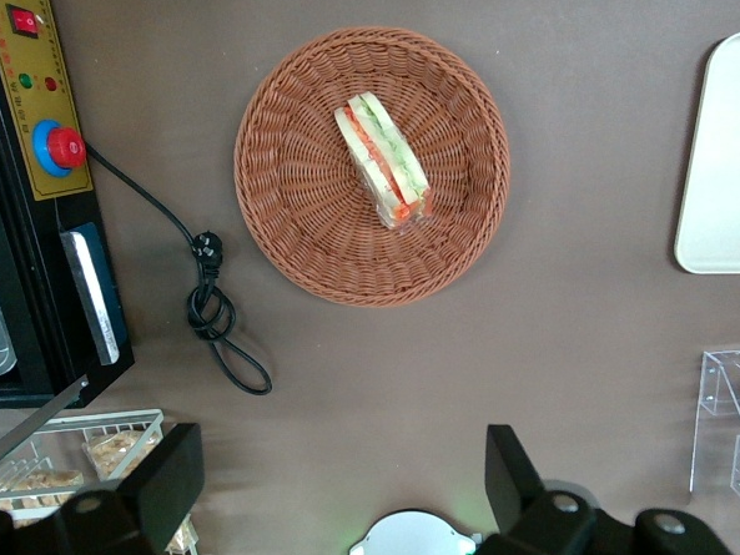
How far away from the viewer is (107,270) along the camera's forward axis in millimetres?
579

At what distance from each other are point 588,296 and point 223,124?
48.6cm

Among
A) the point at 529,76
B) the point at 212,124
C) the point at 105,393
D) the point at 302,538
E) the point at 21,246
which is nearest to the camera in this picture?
the point at 21,246

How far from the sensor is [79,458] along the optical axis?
2.312ft

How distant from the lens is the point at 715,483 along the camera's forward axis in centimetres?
66.4

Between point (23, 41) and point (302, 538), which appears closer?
point (23, 41)

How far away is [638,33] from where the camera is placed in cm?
50.7

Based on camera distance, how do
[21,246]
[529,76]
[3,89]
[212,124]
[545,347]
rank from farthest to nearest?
[545,347], [212,124], [529,76], [21,246], [3,89]

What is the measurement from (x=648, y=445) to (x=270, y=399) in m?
0.53

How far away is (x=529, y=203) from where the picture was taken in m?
0.57

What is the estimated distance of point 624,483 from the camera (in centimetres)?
67.4

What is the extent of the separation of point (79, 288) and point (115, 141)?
0.18 metres

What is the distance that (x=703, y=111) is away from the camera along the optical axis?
52.0 cm

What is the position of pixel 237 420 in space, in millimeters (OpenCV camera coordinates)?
(-184, 200, 678)

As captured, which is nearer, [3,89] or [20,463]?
[3,89]

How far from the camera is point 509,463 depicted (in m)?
0.12

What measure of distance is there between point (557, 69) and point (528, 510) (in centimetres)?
53.3

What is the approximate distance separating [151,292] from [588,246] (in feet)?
1.80

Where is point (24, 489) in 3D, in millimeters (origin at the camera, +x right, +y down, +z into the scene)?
(-403, 247, 575)

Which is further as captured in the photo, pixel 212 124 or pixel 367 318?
pixel 367 318

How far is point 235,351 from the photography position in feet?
2.08

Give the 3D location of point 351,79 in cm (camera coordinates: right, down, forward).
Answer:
(-2.0, -21.6, 52.5)

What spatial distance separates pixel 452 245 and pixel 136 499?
0.47 metres
